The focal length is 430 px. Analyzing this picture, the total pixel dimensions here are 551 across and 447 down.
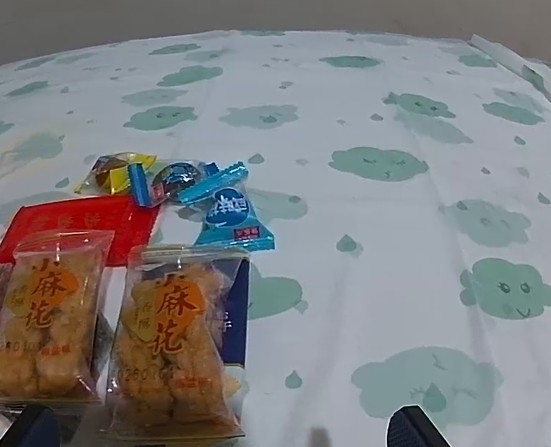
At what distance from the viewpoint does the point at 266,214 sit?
0.266 m

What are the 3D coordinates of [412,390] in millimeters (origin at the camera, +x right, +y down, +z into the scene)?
(62, 71, 175)

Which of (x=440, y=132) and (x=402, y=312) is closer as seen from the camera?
(x=402, y=312)

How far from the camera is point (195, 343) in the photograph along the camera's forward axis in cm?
15.5

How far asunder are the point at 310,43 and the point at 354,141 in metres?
0.256

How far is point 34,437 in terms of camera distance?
80 millimetres

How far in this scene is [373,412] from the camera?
168 mm

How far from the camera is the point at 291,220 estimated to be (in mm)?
261

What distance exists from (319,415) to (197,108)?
0.296 metres

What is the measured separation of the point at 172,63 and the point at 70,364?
1.387 feet

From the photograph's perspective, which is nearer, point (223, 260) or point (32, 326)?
point (32, 326)

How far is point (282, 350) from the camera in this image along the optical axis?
0.193m

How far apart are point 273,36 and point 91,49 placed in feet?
0.892

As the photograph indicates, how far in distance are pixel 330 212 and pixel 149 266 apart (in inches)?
4.71

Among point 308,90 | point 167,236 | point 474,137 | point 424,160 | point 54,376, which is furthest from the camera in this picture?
point 308,90

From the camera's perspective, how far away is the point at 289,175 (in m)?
0.297

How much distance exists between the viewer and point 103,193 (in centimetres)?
28.8

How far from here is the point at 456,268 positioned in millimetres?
231

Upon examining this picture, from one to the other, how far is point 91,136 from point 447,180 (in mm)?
294

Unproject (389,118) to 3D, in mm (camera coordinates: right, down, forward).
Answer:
(99, -92, 361)

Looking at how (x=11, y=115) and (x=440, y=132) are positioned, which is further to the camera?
(x=11, y=115)

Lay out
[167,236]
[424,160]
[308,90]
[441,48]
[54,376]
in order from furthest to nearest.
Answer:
1. [441,48]
2. [308,90]
3. [424,160]
4. [167,236]
5. [54,376]

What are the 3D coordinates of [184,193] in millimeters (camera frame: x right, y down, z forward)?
(-53, -18, 252)
